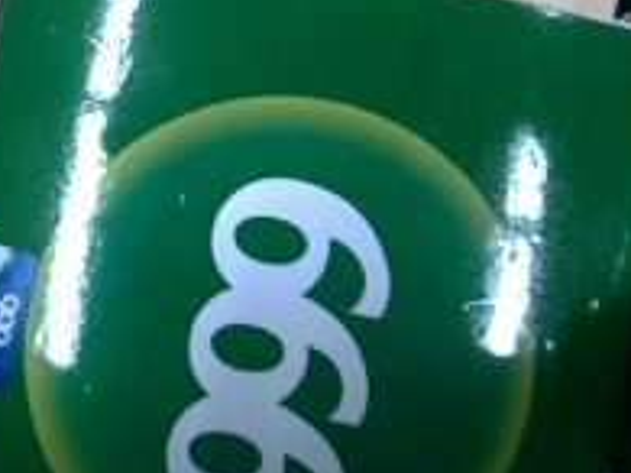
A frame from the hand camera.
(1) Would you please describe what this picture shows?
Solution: A close-up of a glossy green surface, apparently packaging, with large white rounded characters inside a yellow-green ring and part of a blue patch at the left edge.
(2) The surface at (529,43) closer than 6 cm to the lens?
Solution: No
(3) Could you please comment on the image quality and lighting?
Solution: Slightly blurry, with bright glare streaks
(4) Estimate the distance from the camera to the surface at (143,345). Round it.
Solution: 7 cm
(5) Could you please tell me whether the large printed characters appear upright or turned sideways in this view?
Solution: Turned sideways
